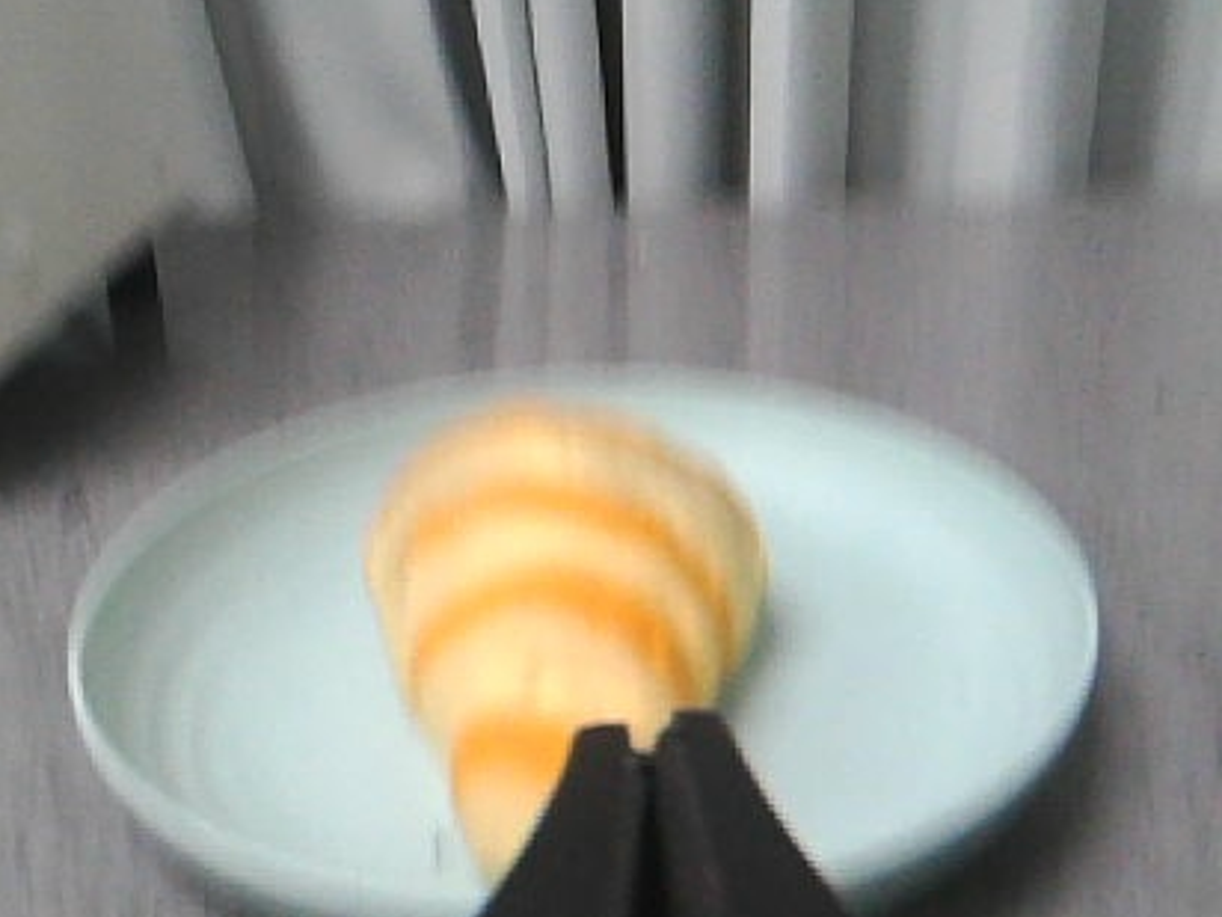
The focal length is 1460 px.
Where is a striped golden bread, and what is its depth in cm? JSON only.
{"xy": [567, 568], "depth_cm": 26.8}
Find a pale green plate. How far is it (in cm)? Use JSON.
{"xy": [915, 684], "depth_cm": 30.1}
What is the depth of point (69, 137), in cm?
43.2
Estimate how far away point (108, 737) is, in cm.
26.2
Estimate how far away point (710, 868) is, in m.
0.087
